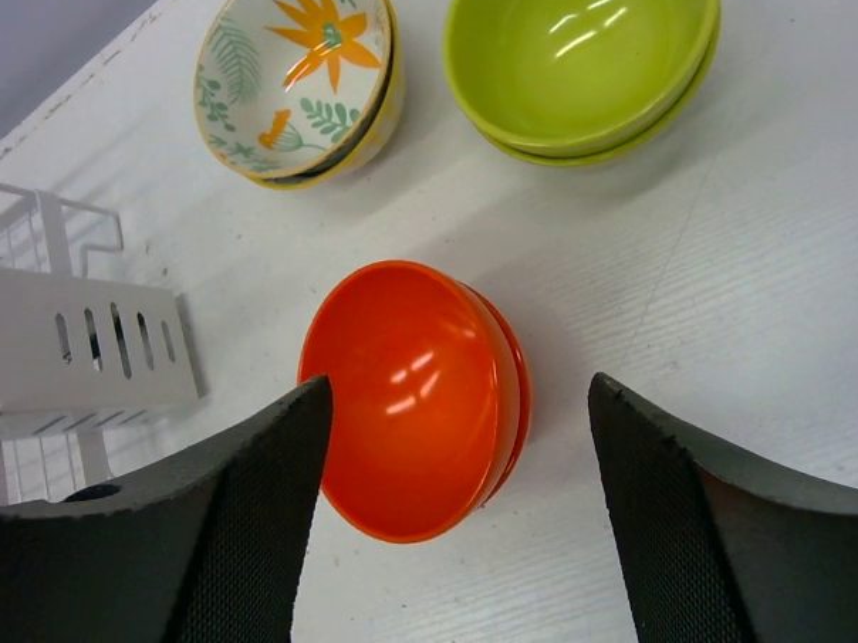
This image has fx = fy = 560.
How far should you strafe to line up with the caddy seen at <93, 345>, in millimetres? Answer in a sentence.
Answer:
Laterally, the caddy seen at <93, 345> lies away from the gripper tips by 206mm to the left.
what's the side-to-side gap from the fingers to the cream flower-patterned bowl seen at <297, 68>
Answer in millimetres. Answer in a sentence.
Answer:
For the fingers to line up with the cream flower-patterned bowl seen at <297, 68>, the hand should shift 98mm to the left.
How deep is the caddy seen at <93, 345> relative to the fingertips, in the gripper's pointing direction, in millimetres? Answer in a sentence.
Answer:
The fingertips would draw even with the caddy seen at <93, 345> after a forward move of 99mm.
